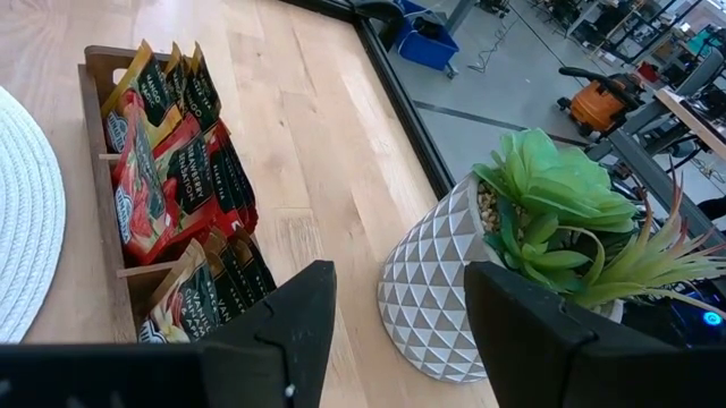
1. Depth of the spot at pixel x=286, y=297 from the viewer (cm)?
7.6cm.
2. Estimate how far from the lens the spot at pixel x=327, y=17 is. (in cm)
55.0cm.
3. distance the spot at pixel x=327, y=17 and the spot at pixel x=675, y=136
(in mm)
2624mm.
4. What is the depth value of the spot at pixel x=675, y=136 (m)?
2.261m.
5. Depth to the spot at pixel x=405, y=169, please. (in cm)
42.2cm.
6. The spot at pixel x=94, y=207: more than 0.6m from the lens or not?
No.
